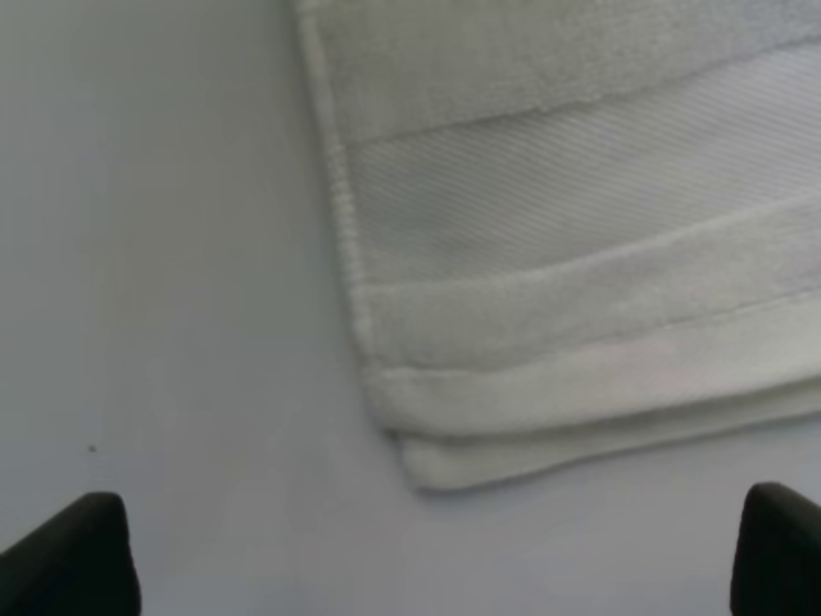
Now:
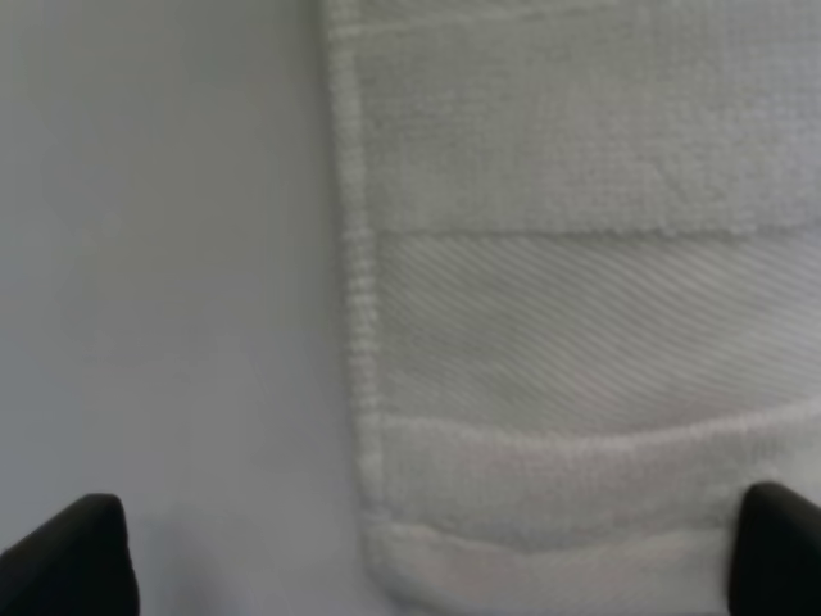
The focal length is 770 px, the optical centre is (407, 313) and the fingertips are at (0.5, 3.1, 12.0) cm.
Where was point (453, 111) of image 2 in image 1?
[389, 48]
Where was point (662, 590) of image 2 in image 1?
[589, 397]
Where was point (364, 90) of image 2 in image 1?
[326, 44]
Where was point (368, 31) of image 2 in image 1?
[324, 2]
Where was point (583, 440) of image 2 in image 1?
[510, 275]
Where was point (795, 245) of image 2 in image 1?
[632, 108]
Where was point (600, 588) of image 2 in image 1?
[542, 399]
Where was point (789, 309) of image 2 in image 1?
[638, 158]
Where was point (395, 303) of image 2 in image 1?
[366, 196]
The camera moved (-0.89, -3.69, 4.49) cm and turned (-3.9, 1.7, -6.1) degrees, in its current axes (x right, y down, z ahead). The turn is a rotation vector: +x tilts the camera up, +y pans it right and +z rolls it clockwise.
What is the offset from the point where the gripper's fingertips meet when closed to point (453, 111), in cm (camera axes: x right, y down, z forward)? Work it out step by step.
Match in image 1: (389, 48)
Lens distortion: small
Corrected for the turn = (389, 48) rotated by (3.9, -1.7, 6.1) degrees = (397, -14)
Shift in y = -14 − 111 = -125 px
Pixels from centre = -14 − 313 = -327 px
Depth = (focal length × move down − pixels from centre × move ahead) ÷ shift = (770 × (-3.69) − (-327) × 4.49) ÷ (-125) = (-2841.3 − (-1468.23)) ÷ (-125) = -1373.07 ÷ (-125) = 11.0 cm
Right of the camera = (x − centre x) × depth ÷ focal length = (453 − 407) × 11.0 ÷ 770 = 0.7 cm
Down from the camera = (y − centre y) × depth ÷ focal length = (111 − 313) × 11.0 ÷ 770 = -2.9 cm
Offset = (right, down, depth) − fingertips = (0.7, -2.9, 11.0) − (0.5, 3.1, 12.0) = (0.2, -6.0, -1.0) cm
Between the fingers? no
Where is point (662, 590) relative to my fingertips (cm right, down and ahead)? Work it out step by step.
Match in image 1: (589, 397)
Lens distortion: small
Corrected for the turn = (589, 397) rotated by (3.9, -1.7, 6.1) degrees = (557, 361)
Shift in y = 361 − 590 = -229 px
Pixels from centre = 361 − 313 = 48 px
Depth = (focal length × move down − pixels from centre × move ahead) ÷ shift = (770 × (-3.69) − 48 × 4.49) ÷ (-229) = (-2841.3 − 215.52) ÷ (-229) = -3056.82 ÷ (-229) = 13.3 cm
Right of the camera = (x − centre x) × depth ÷ focal length = (662 − 407) × 13.3 ÷ 770 = 4.4 cm
Down from the camera = (y − centre y) × depth ÷ focal length = (590 − 313) × 13.3 ÷ 770 = 4.8 cm
Offset = (right, down, depth) − fingertips = (4.4, 4.8, 13.3) − (0.5, 3.1, 12.0) = (3.9, 1.7, 1.3) cm
Between the fingers? no
